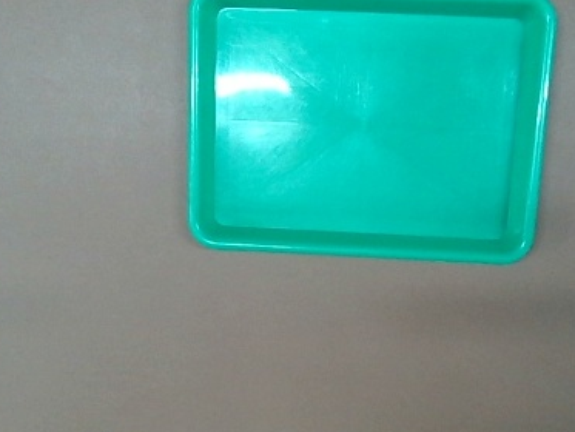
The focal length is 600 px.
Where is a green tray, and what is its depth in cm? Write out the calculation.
Location: (369, 118)
Opposite edges: (191, 116), (544, 127)
Size in pixels = sqrt((544 - 191)^2 + (127 - 116)^2) = 353 px
True size ≈ 33.4 cm
Depth = focal length * true size / size in pixels = 600 * 33.4 / 353 = 56.8 cm
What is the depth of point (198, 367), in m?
0.645
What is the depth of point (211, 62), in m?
0.579
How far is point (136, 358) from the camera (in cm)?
64.6
